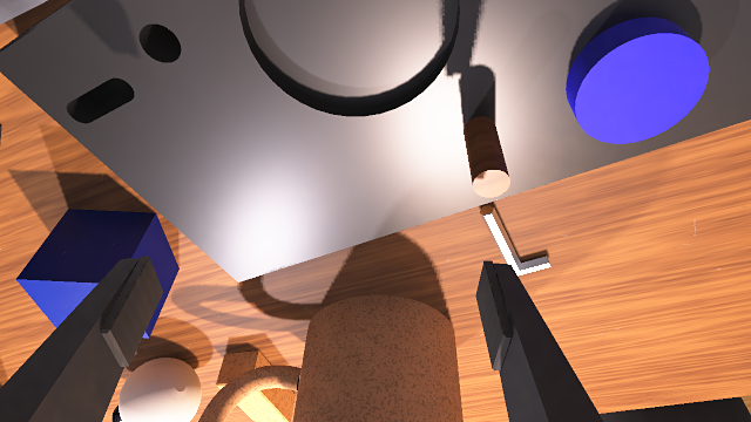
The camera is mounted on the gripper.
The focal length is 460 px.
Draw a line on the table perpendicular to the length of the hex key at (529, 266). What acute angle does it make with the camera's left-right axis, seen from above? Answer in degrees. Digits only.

30

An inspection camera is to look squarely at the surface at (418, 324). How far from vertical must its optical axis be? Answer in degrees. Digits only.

90

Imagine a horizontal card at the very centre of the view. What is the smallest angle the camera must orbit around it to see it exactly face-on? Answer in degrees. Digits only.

44

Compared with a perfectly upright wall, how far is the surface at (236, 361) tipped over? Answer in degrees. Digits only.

0

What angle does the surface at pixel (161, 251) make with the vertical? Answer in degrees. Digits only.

0

